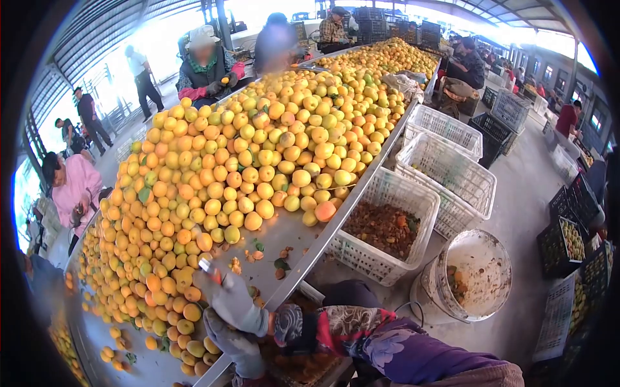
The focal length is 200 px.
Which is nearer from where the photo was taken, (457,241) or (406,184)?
(457,241)

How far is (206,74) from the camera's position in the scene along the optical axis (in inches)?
42.24

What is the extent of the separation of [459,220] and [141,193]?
122.5 centimetres

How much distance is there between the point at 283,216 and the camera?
54.4 cm

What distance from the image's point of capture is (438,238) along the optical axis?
88.5cm

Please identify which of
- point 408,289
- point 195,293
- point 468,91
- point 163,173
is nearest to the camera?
point 195,293

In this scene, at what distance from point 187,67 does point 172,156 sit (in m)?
1.116

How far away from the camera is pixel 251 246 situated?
0.489 meters

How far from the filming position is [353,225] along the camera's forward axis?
3.035 ft

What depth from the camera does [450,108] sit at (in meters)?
1.592

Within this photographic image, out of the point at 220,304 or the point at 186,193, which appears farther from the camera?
the point at 186,193

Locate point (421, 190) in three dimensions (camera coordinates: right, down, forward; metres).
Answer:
(0.418, -0.021, 0.736)

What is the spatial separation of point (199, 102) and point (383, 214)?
1.487 meters

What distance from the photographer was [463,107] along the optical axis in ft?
5.431

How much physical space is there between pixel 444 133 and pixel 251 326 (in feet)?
5.194

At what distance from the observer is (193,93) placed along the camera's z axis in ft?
3.423

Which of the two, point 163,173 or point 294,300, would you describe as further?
point 294,300

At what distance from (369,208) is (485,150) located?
3.810 ft

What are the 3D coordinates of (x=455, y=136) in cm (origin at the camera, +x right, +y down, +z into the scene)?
(101.0, -43.7, 117.5)

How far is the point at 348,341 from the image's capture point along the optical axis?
0.244 meters

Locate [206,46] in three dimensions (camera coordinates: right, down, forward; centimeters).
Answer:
(-82.8, -109.3, 97.0)

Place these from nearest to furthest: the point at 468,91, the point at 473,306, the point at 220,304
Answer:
the point at 220,304, the point at 473,306, the point at 468,91

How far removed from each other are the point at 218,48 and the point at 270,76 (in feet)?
1.616
